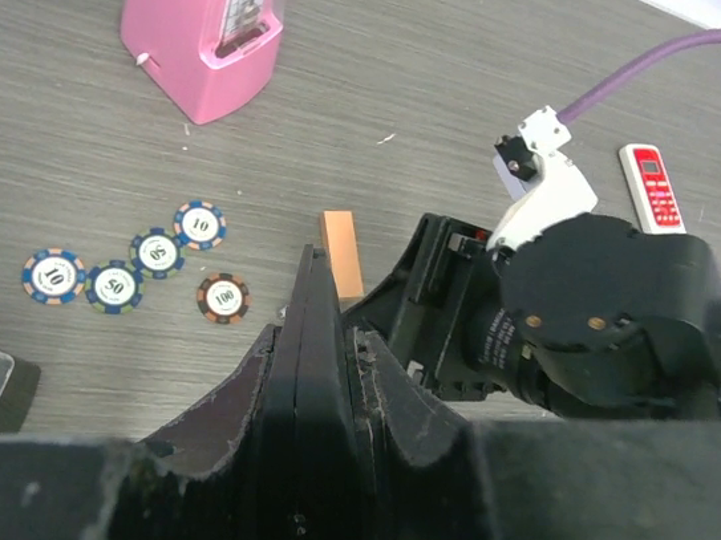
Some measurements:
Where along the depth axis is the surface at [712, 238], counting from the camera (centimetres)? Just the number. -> 71.4
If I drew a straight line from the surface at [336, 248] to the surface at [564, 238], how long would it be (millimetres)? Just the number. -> 272
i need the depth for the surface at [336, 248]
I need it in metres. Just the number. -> 0.475
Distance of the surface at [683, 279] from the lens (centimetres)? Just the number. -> 18.7
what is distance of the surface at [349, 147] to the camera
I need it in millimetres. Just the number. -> 528
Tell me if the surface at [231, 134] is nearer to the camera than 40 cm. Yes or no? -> No.
